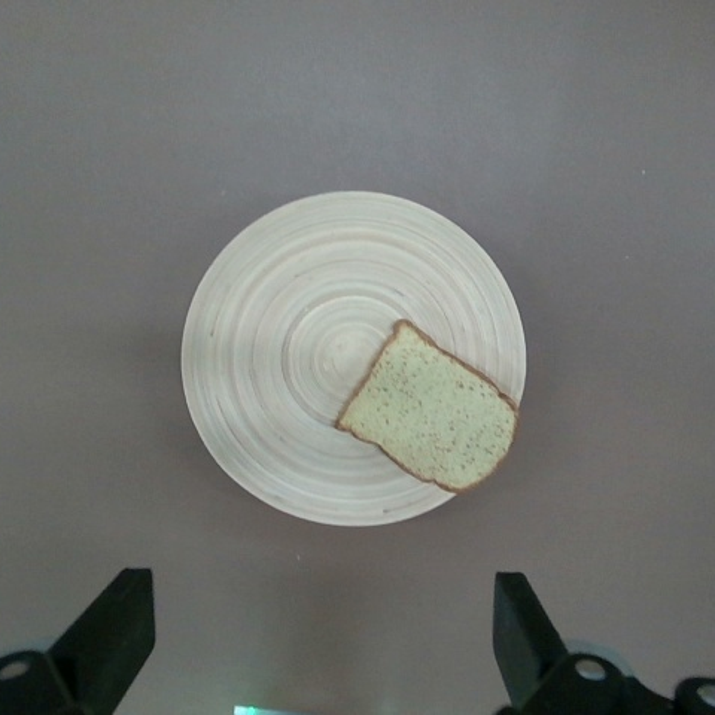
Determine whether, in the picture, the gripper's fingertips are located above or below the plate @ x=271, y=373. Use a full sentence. The gripper's fingertips appear below the plate @ x=271, y=373 in the picture.
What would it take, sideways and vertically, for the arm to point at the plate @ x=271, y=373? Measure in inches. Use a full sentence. The lateral and vertical move bringing the gripper in line with the plate @ x=271, y=373 is 3 inches to the left and 1 inch up.
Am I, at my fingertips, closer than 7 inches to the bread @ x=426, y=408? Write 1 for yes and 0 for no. 0
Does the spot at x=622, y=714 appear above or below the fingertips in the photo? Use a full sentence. The spot at x=622, y=714 appears below the fingertips in the photo.
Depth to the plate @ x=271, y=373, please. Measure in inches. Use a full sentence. The camera is separated from the plate @ x=271, y=373 by 21 inches.
